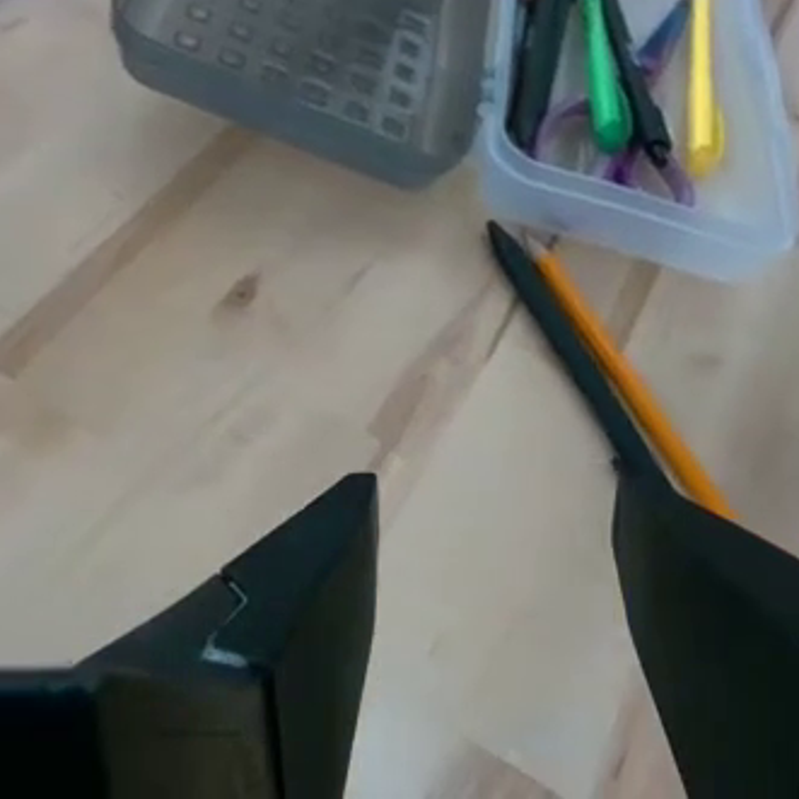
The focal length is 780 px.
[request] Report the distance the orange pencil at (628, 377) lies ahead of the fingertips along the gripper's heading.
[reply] About 18.0 centimetres.
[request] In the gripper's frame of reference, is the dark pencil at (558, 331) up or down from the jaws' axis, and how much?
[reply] Down: 3.0 centimetres.
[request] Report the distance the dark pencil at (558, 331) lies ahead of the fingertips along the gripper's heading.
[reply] About 18.4 centimetres.
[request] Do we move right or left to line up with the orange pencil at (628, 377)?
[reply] Right.
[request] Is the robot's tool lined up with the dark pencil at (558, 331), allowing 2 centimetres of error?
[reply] no
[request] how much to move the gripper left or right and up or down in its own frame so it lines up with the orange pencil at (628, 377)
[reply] Right: 6.5 centimetres, down: 4.7 centimetres.
